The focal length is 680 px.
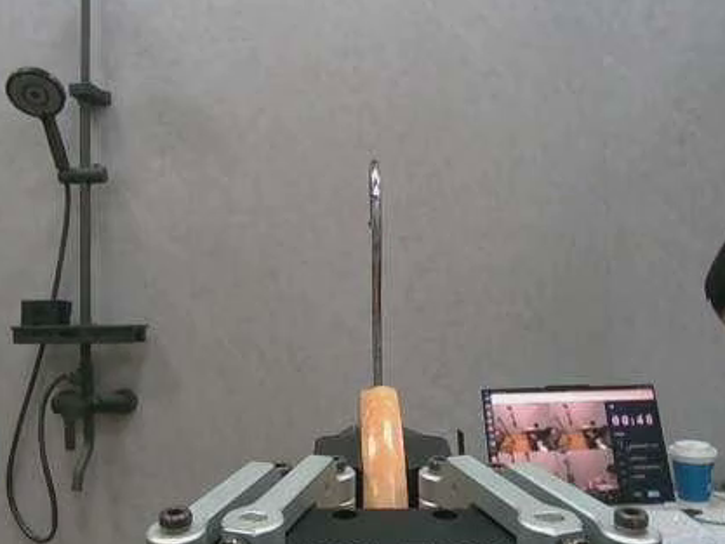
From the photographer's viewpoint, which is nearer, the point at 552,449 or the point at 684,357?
the point at 552,449

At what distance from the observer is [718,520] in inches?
49.17

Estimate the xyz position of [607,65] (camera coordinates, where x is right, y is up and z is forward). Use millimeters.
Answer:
(548, 463, 1545)

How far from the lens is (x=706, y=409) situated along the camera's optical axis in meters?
1.501

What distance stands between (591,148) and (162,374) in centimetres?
110.6

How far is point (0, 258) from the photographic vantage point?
5.258 feet

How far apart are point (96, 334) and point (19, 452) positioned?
1.279 ft

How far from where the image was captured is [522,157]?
1.547 m

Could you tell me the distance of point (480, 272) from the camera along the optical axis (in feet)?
5.055

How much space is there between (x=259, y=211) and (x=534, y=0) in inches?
30.88

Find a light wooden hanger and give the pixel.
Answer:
(383, 424)

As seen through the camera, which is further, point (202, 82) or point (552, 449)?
point (202, 82)

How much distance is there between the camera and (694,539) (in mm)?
1125

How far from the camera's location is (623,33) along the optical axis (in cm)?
154.6

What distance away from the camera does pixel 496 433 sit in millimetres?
1279

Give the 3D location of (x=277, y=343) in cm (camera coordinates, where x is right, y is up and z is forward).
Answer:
(-19.6, -16.4, 155.9)

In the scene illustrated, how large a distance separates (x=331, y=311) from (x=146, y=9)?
84.0 centimetres
